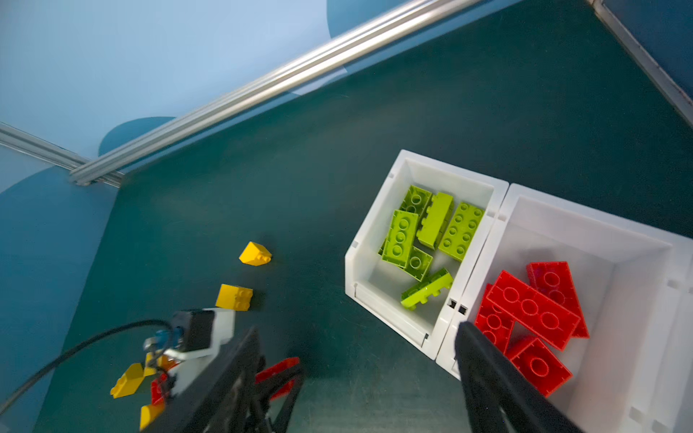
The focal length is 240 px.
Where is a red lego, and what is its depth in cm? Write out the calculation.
Pixel: (545, 318)
Endpoints: (523, 325), (542, 294)
Apparent size = √((542 - 523)² + (325 - 294)²) = 36 px
Real size ≈ 3.2 cm
Depth = focal length × real size / apparent size = 240 × 3.2 / 36 = 21.3 cm
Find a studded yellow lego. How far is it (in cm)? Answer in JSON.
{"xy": [131, 379], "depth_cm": 41.3}
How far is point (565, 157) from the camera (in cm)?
29.5
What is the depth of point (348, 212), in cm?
38.7
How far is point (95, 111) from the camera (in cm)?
55.2
